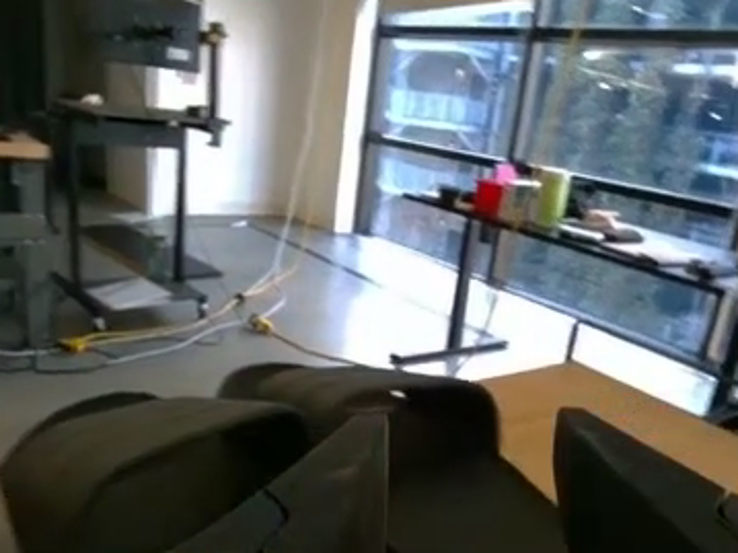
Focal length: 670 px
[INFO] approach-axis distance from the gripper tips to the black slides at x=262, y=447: 10.8 cm.
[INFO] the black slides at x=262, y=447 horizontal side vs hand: Left.
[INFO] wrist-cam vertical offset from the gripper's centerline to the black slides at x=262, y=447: 6.3 cm down.
